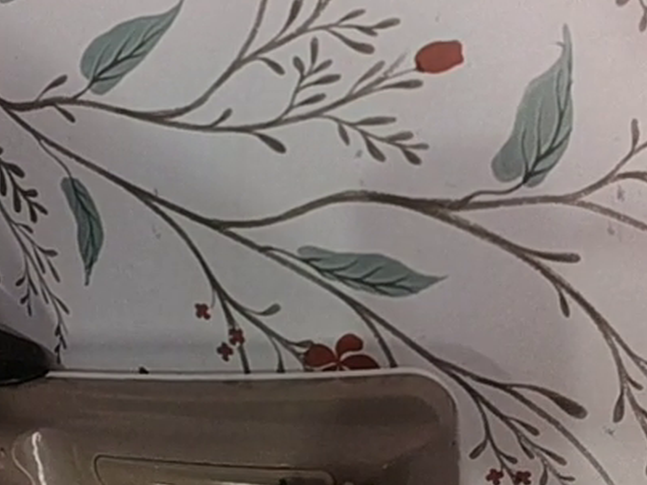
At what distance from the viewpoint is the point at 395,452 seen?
97mm

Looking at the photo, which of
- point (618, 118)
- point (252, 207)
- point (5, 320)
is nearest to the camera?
point (618, 118)

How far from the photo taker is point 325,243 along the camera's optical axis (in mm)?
112

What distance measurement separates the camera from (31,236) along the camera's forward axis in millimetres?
133

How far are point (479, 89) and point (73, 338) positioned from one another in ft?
0.382

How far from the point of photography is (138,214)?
0.123 metres

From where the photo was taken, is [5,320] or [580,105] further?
[5,320]

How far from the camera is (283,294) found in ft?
0.381

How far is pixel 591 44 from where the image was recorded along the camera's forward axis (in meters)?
0.092

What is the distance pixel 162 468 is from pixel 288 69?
8.7 cm

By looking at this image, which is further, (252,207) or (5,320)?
(5,320)

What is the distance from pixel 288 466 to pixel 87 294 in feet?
0.227

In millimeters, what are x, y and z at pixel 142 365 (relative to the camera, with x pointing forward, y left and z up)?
(129, 45, -31)

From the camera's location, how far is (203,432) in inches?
4.12

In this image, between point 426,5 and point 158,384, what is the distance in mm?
97

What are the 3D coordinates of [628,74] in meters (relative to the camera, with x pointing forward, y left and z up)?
(0.091, -0.059, 0.032)

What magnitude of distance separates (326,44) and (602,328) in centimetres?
8.0

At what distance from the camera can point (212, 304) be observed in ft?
0.397

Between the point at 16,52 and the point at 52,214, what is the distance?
46 mm

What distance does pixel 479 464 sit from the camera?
11.0 centimetres

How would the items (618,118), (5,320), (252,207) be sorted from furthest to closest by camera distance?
(5,320)
(252,207)
(618,118)

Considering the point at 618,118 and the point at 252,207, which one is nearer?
the point at 618,118

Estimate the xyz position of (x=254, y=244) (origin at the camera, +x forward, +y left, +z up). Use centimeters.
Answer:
(11.6, 1.5, -0.1)
